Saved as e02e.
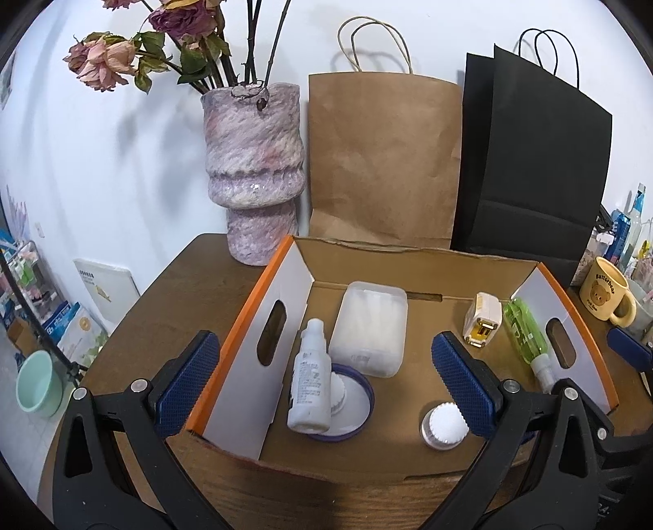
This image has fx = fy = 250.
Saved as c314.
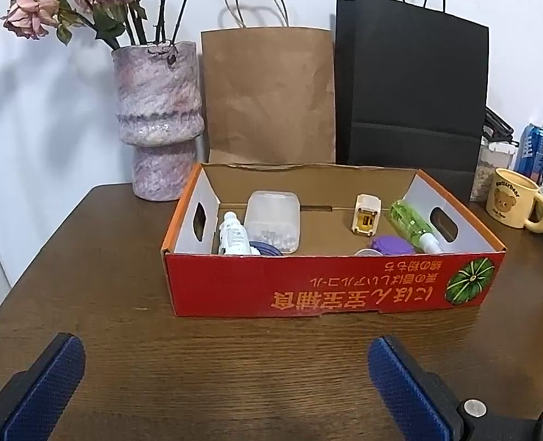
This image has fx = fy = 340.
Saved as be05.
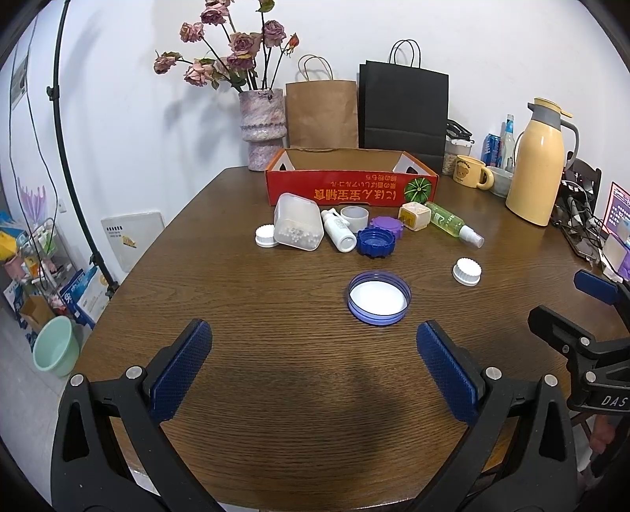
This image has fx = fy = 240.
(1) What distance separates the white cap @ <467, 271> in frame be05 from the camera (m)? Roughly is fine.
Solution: approximately 0.26 m
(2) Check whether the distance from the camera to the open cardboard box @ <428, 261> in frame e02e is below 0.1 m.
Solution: nope
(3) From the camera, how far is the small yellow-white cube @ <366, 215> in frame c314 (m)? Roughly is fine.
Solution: approximately 0.41 m
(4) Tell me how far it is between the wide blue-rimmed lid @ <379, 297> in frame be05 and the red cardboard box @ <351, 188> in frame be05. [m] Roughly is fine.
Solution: approximately 0.24 m
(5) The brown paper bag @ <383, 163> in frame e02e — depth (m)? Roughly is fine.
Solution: approximately 0.29 m
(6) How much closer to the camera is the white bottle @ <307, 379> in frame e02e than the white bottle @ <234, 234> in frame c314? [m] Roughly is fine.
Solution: 0.17 m
